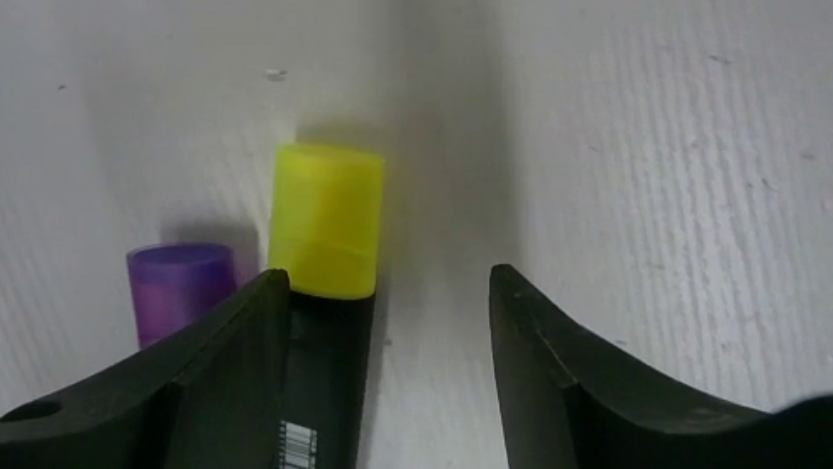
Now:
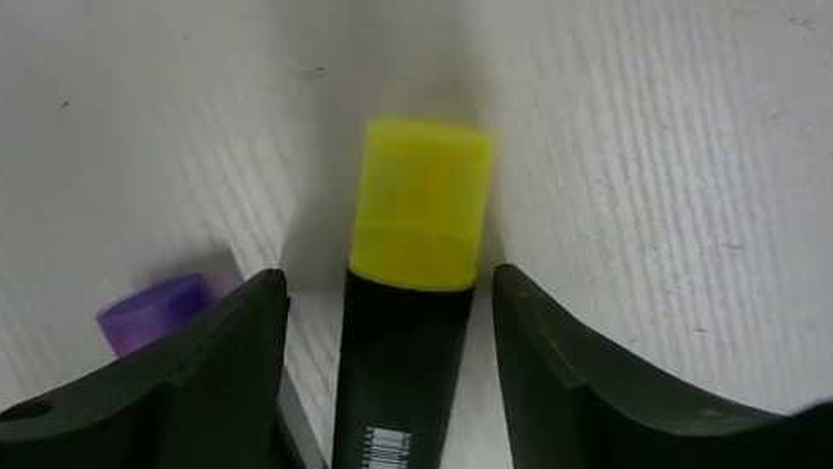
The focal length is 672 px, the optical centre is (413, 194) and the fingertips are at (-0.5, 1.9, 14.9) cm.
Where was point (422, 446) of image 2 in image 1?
[337, 443]
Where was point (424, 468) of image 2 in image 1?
[341, 465]
